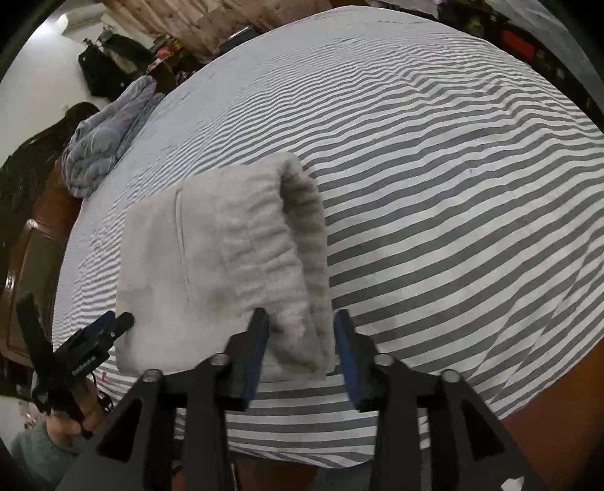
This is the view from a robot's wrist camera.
Q: Which has the larger depth value, point (141, 254) or point (322, 69)?
A: point (322, 69)
Q: How far back from the lens is point (259, 139)?
A: around 29.1 cm
Q: For this image, determine the depth of point (359, 121).
A: around 23.1 cm
Q: Let me know the depth of point (150, 340).
A: around 17.8 cm
